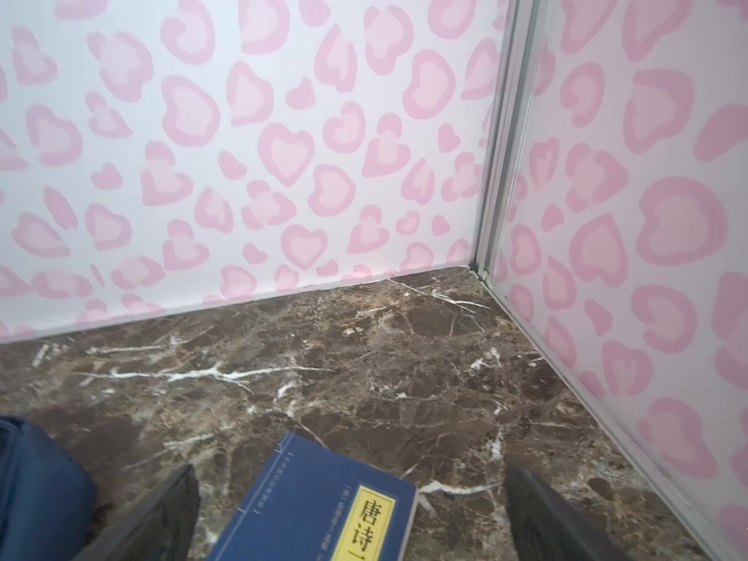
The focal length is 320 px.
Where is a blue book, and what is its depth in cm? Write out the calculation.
Position in the image: (323, 509)
Edges: (246, 496), (415, 496)
Size in pixels = 415 − 246 = 169 px
Physical size ≈ 13.9 cm
Distance from the camera = focal length × physical size ÷ size in pixels = 320 × 13.9 ÷ 169 = 26.3 cm
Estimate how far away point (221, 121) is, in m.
0.393
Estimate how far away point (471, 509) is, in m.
0.250
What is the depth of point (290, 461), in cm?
28.2
